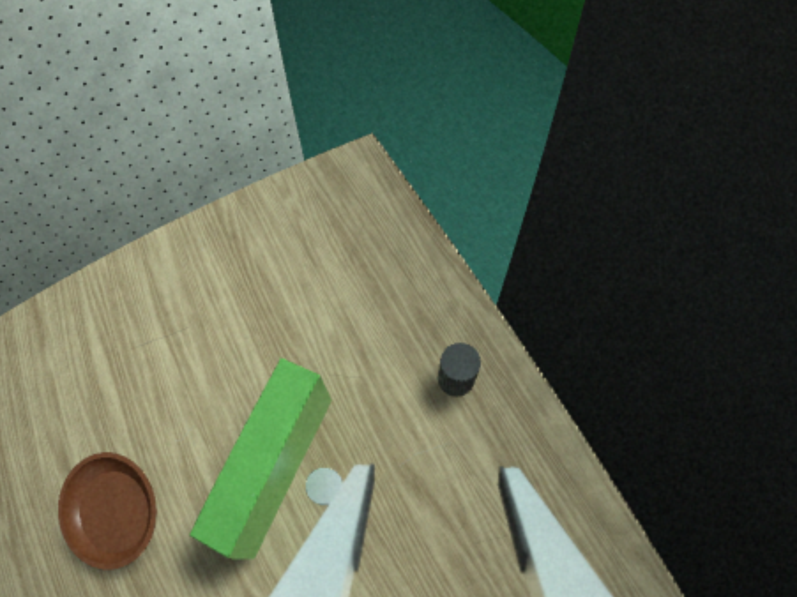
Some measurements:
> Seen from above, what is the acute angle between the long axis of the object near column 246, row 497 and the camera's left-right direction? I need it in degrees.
66°
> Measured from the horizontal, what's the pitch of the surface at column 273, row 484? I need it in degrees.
89°
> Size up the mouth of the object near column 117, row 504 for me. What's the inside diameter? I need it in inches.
3 inches
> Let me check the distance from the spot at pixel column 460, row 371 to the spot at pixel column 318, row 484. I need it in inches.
4 inches
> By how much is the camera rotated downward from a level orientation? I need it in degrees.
62°
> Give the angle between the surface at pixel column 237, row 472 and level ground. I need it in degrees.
0°
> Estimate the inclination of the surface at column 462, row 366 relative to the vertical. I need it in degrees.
90°
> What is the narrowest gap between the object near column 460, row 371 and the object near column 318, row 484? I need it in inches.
3 inches
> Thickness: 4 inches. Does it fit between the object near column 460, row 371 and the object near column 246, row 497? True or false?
false
